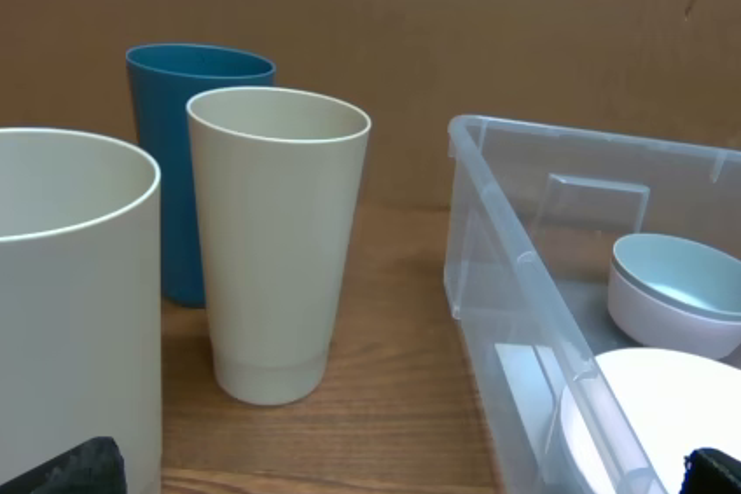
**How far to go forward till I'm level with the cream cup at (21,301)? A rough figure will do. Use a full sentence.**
The cream cup at (21,301) lies ahead of the gripper tips, along the gripper axis, by 6 centimetres.

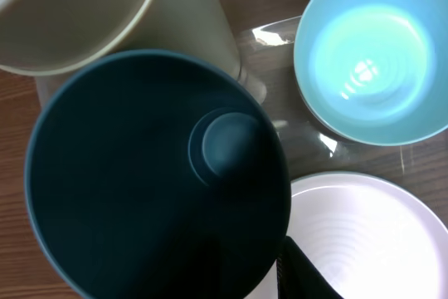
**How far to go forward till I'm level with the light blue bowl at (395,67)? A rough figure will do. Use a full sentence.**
The light blue bowl at (395,67) lies ahead of the gripper tips, along the gripper axis, by 15 centimetres.

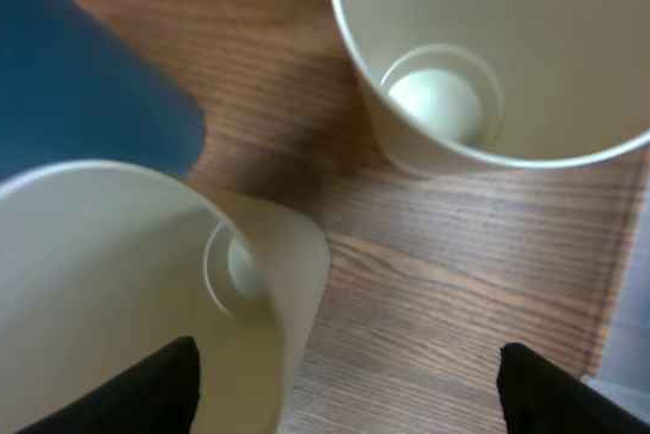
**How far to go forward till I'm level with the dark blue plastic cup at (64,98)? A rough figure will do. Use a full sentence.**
The dark blue plastic cup at (64,98) lies ahead of the gripper tips, along the gripper axis, by 7 centimetres.

